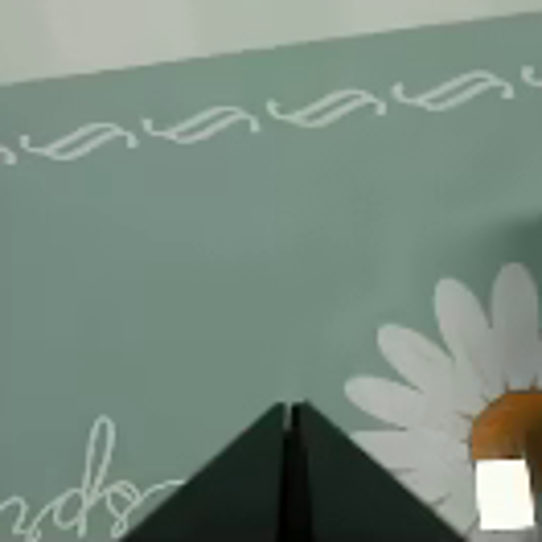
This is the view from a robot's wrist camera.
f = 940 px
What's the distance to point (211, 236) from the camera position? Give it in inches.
11.4 in
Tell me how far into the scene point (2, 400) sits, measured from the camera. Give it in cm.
31.1 cm
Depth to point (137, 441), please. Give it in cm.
31.7 cm
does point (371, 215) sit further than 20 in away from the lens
No
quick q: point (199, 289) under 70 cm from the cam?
Yes
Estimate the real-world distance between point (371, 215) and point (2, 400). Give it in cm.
13.5 cm
